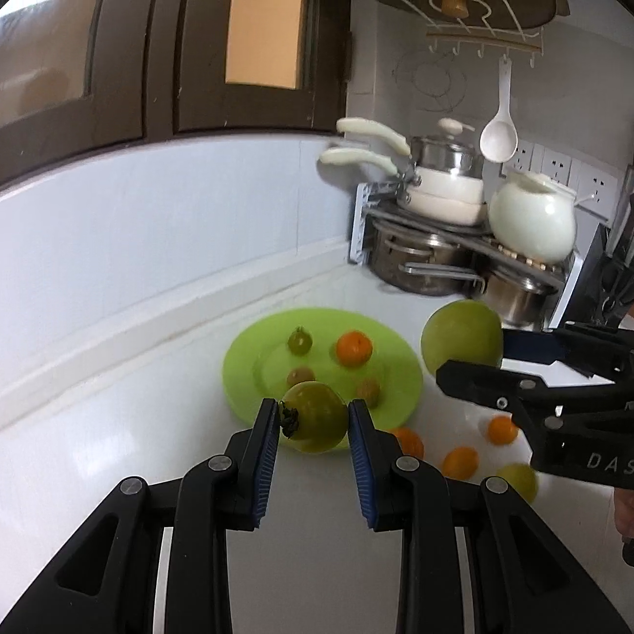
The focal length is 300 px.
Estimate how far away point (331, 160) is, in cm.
41.5
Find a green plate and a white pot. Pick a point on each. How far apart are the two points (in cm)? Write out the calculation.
Green plate: at (258, 362), depth ≈ 33.9 cm
White pot: at (531, 210), depth ≈ 31.1 cm
Difference in the image plane ≈ 42.0 cm
Depth difference = 33.9 - 31.1 = 2.8 cm
Straight-line distance = √(difference in the image plane² + depth difference²) = √(42.0² + 2.8²) = 42.1 cm
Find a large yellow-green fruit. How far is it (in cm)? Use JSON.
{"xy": [464, 331], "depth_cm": 13.2}
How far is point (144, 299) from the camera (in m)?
0.339
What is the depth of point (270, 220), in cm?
43.2
